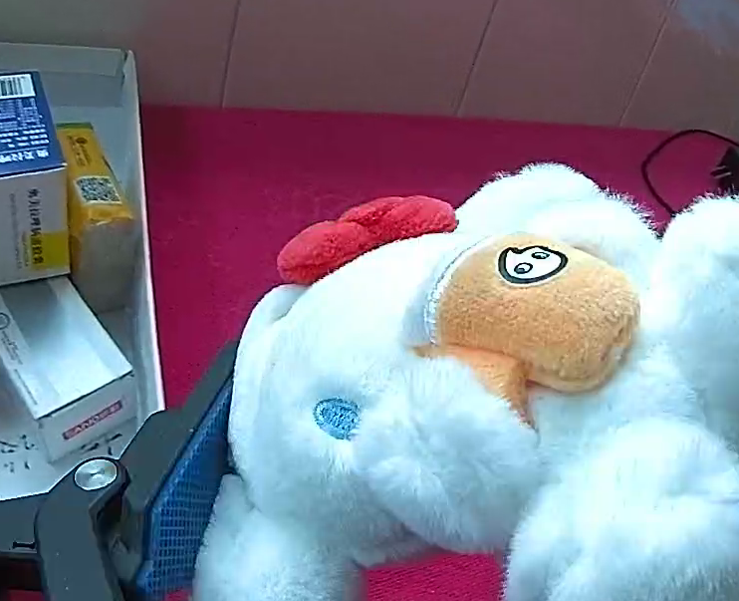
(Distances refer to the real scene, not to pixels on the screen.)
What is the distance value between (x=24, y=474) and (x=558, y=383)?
0.20 metres

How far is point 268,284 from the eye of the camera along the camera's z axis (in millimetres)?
303

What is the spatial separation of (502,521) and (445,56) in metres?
0.44

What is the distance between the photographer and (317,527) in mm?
84

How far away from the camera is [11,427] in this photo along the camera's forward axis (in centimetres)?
20.2

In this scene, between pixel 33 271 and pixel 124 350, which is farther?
pixel 124 350

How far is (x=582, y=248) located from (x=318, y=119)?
381mm

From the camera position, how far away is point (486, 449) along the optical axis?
69mm

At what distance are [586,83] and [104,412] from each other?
491mm

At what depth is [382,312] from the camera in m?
0.09

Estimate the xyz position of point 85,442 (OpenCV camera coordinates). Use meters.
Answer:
(-0.105, 0.054, 0.205)

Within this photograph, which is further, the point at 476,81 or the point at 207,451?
the point at 476,81

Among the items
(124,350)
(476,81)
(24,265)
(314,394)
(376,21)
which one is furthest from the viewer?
(476,81)

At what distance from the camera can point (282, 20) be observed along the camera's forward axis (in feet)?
1.27

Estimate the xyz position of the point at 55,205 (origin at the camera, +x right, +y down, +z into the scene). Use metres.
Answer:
(-0.115, -0.030, 0.201)

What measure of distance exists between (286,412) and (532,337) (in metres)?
0.04

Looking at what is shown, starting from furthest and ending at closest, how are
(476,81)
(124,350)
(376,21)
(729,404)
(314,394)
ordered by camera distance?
(476,81)
(376,21)
(124,350)
(314,394)
(729,404)

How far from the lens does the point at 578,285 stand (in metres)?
0.07

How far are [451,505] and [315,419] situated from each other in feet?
0.08

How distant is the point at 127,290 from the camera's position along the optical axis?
25.1 centimetres

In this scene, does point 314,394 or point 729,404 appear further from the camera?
point 314,394

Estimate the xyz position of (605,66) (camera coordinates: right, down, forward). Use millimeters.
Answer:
(217, -215, 509)

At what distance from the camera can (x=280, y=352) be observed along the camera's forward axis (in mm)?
93
